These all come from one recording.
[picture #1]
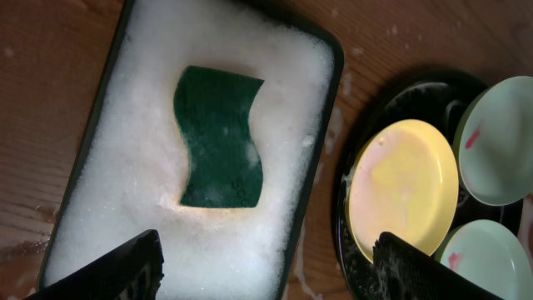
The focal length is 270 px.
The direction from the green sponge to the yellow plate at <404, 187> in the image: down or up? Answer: Down
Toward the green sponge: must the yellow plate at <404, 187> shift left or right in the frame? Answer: Left
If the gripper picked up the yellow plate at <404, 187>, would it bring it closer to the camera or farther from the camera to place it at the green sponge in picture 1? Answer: Closer
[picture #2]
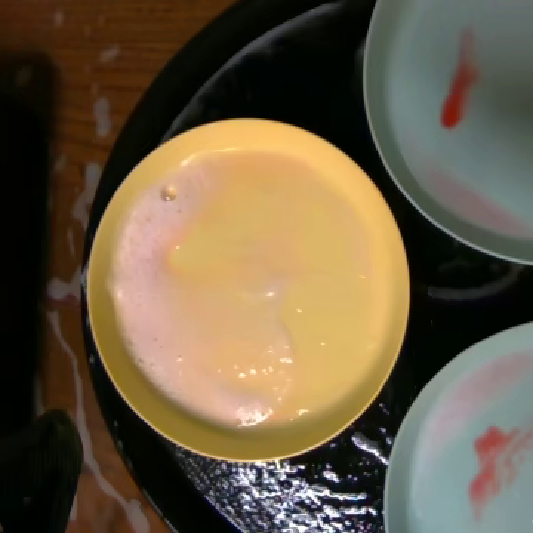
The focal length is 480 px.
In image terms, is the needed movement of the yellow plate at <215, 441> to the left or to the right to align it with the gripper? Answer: Right
